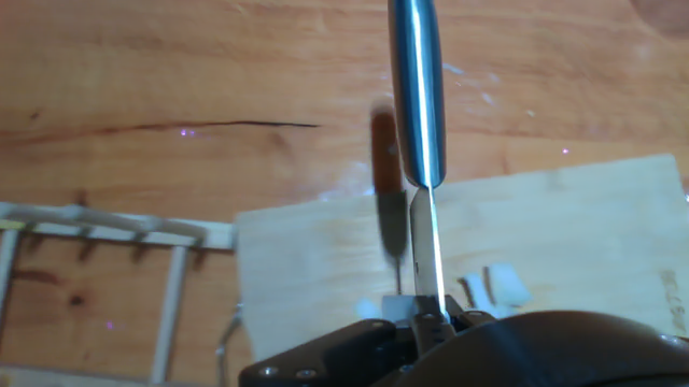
viewer distance to the steel handle at pixel (416,87): 198 mm
the surface at (158,234) distance from lens: 362 mm
measured depth of the surface at (228,186): 387 mm
the surface at (363,158) z-depth: 388 mm
d(the surface at (564,165), the surface at (158,234)): 316 mm
range to the surface at (234,142): 393 mm
